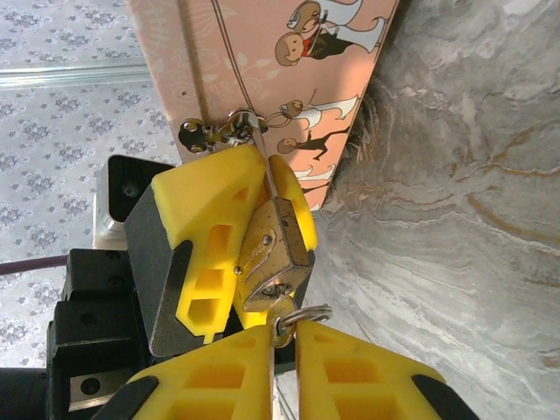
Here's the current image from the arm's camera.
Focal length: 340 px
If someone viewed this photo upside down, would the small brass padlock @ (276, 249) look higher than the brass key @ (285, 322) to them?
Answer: No
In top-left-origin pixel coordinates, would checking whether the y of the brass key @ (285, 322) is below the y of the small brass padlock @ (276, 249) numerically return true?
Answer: No
